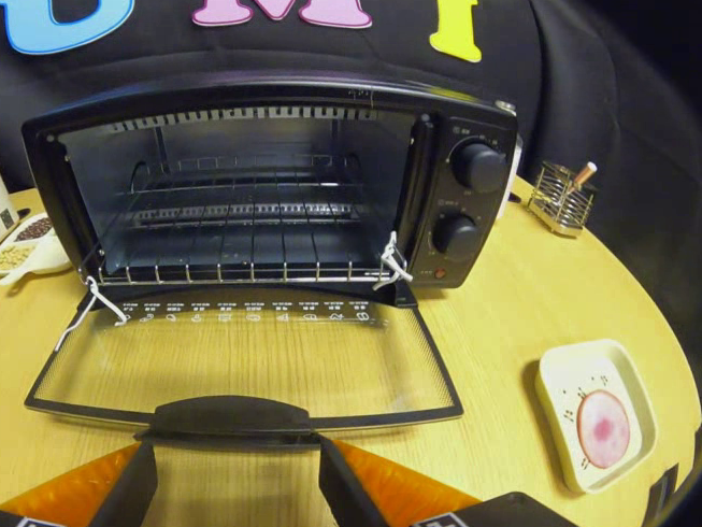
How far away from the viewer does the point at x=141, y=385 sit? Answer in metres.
0.202

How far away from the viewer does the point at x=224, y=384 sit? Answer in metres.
0.218

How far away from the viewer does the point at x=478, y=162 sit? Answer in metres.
0.225

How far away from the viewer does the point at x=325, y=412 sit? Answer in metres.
0.213

